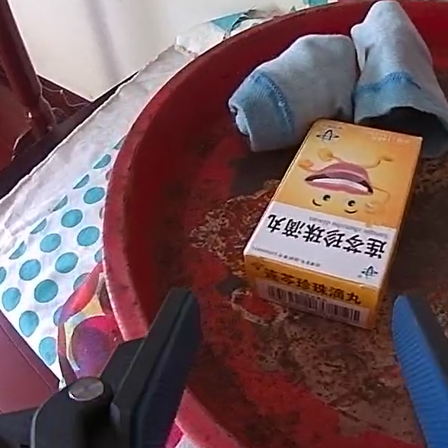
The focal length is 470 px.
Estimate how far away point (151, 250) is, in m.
0.190
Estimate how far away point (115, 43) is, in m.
0.972
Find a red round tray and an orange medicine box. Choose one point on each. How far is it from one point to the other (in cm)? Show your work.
Red round tray: at (296, 401), depth ≈ 15.2 cm
Orange medicine box: at (321, 247), depth ≈ 16.6 cm
Difference across the image ≈ 5.5 cm
Depth difference = 16.6 - 15.2 = 1.4 cm
Straight-line distance = sqrt(difference across the image^2 + depth difference^2) = sqrt(5.5^2 + 1.4^2) = 5.7 cm
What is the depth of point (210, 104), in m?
0.263
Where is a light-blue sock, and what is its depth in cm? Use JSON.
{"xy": [308, 82], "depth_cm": 21.7}
